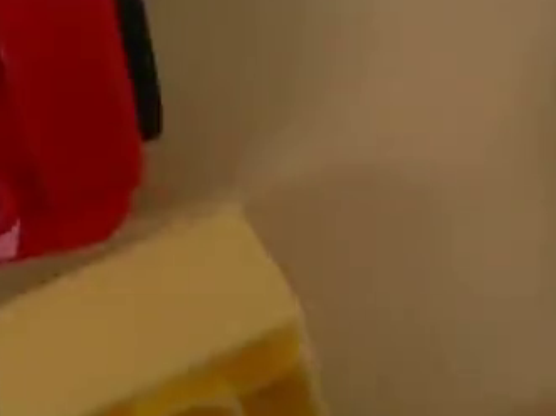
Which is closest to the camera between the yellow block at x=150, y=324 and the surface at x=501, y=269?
The yellow block at x=150, y=324
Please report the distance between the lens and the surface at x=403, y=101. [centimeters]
10.5 centimeters
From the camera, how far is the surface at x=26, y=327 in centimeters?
7.1 centimeters
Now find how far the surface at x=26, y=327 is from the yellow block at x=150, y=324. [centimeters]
1.5 centimeters
